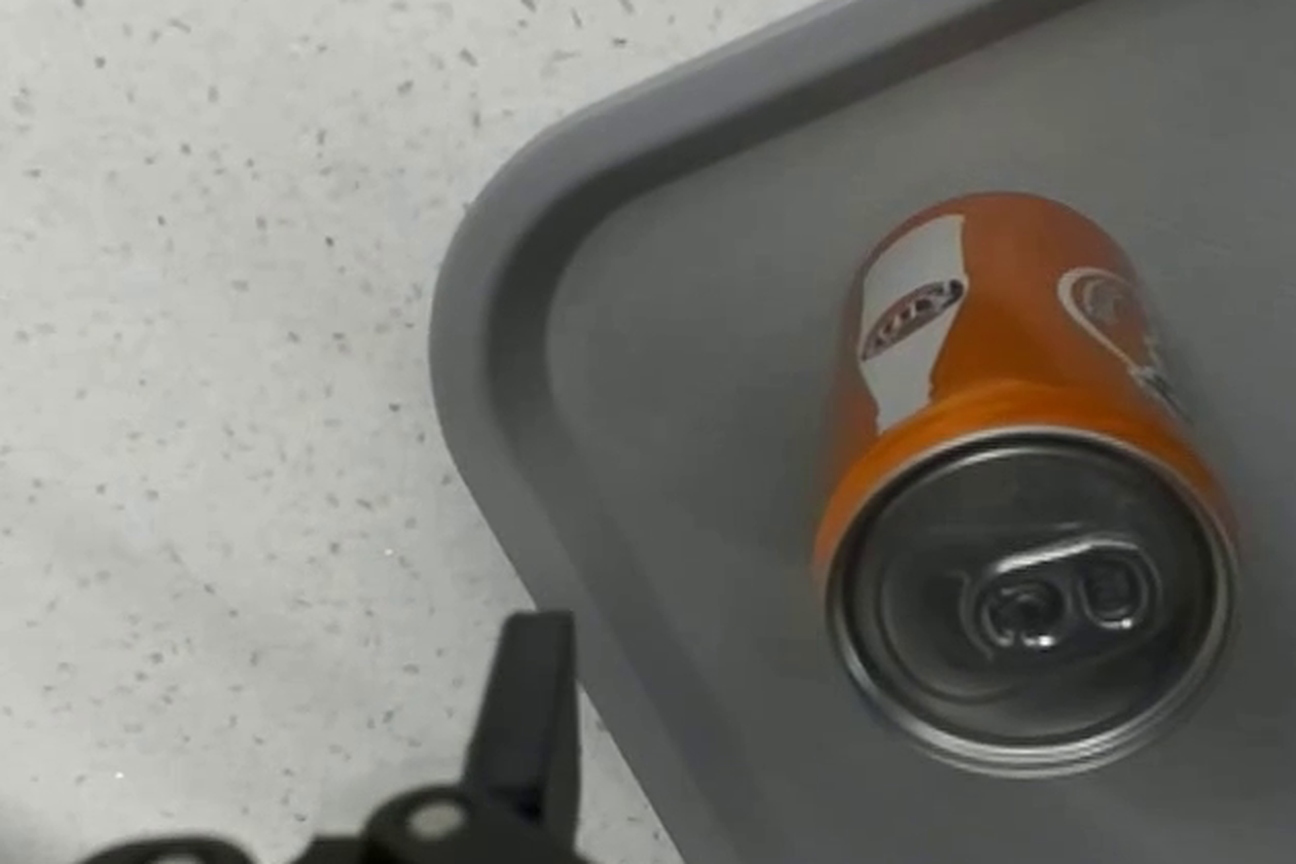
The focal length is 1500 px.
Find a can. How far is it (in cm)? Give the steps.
Position in the image: (1027, 519)
Edges: (813, 566), (1186, 418)
Apparent span = sqrt((1186 - 813)^2 + (566 - 418)^2) = 401 px
Actual span ≈ 5.2 cm
Depth = focal length * actual span / apparent span = 1500 * 5.2 / 401 = 19.5 cm
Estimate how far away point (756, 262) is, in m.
0.288
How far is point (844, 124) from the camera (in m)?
0.274
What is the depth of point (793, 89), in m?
0.260
